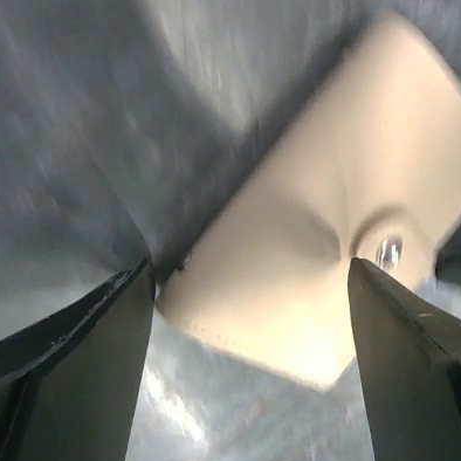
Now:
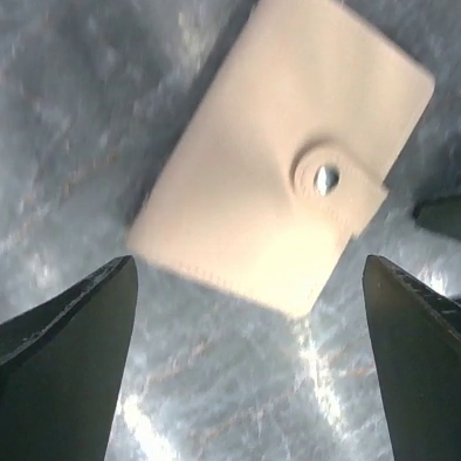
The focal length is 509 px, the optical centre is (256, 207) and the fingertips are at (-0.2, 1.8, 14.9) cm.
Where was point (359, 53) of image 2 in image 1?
[437, 119]
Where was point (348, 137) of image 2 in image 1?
[414, 209]
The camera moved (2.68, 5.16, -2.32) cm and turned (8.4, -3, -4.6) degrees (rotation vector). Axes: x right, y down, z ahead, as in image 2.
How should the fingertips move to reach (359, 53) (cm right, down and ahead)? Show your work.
Same point in image 1: (437, 119)
Lens distortion: small
Without the rotation = (437, 119) rotated by (-8.4, 3, 4.6) degrees = (469, 209)
Parallax in y = 209 − 53 = 156 px
Pixels from centre = 209 − 207 = 2 px
Depth = (focal length × move down − pixels from centre × move ahead) / parallax = (509 × 5.16 − 2 × (-2.32)) / 156 = (2626.44 − (-4.64)) / 156 = 2631.08 / 156 = 16.9 cm
Right of the camera = (x − centre x) × depth / focal length = (359 − 256) × 16.9 / 509 = 3.4 cm
Down from the camera = (y − centre y) × depth / focal length = (53 − 207) × 16.9 / 509 = -5.1 cm
Offset = (right, down, depth) − fingertips = (3.4, -5.1, 16.9) − (-0.2, 1.8, 14.9) = (3.6, -6.9, 2.0) cm
Between the fingers? no
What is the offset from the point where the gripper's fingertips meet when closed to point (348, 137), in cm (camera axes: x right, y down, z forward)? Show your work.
Same point in image 1: (414, 209)
Lens distortion: small
Without the rotation = (414, 209) rotated by (-8.4, 3, 4.6) degrees = (442, 299)
Parallax in y = 299 − 137 = 162 px
Pixels from centre = 299 − 207 = 92 px
Depth = (focal length × move down − pixels from centre × move ahead) / parallax = (509 × 5.16 − 92 × (-2.32)) / 162 = (2626.44 − (-213.44)) / 162 = 2839.88 / 162 = 17.5 cm
Right of the camera = (x − centre x) × depth / focal length = (348 − 256) × 17.5 / 509 = 3.2 cm
Down from the camera = (y − centre y) × depth / focal length = (137 − 207) × 17.5 / 509 = -2.4 cm
Offset = (right, down, depth) − fingertips = (3.2, -2.4, 17.5) − (-0.2, 1.8, 14.9) = (3.4, -4.2, 2.6) cm
Between the fingers? no
